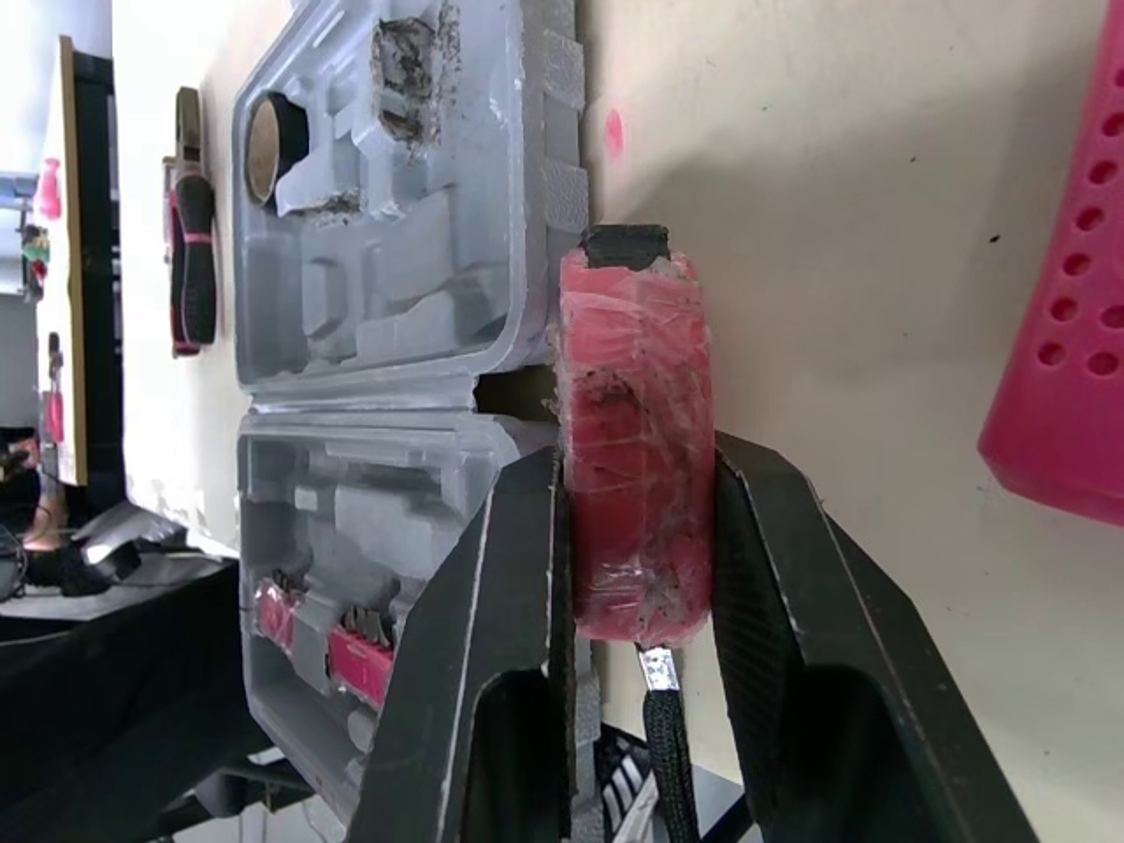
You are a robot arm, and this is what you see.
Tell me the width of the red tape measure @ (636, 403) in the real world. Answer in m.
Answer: The red tape measure @ (636, 403): about 0.018 m.
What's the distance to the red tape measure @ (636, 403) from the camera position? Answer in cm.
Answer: Estimated at 7.8 cm.
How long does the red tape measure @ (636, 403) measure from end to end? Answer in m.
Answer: 0.045 m or so.
